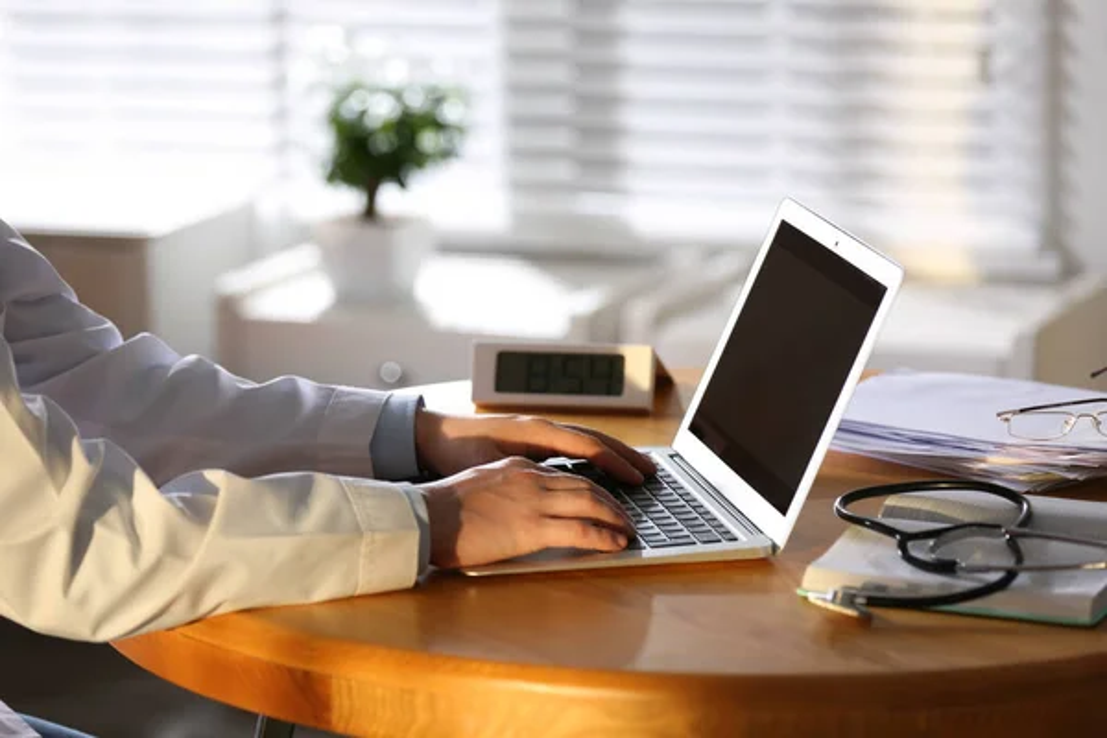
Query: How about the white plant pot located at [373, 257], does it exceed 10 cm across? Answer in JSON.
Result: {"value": true}
